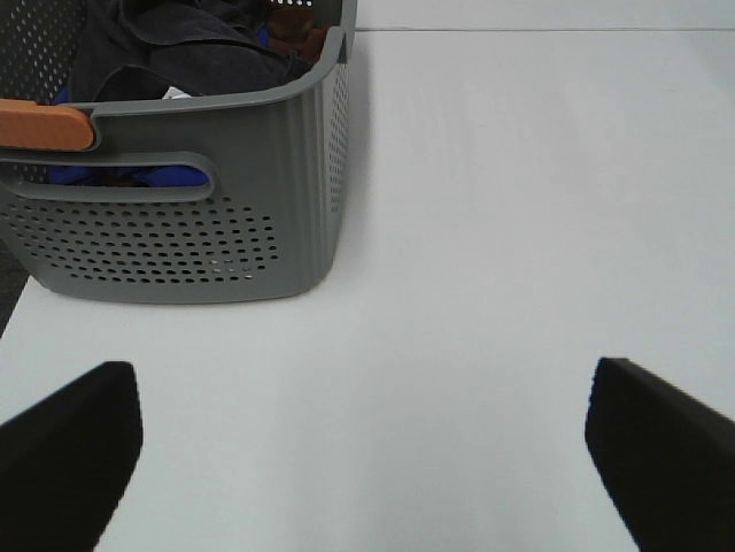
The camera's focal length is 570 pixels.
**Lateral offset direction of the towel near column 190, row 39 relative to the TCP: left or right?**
Left

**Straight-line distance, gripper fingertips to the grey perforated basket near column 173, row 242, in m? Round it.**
0.28 metres

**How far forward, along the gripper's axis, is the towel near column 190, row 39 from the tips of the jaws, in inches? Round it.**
16 inches

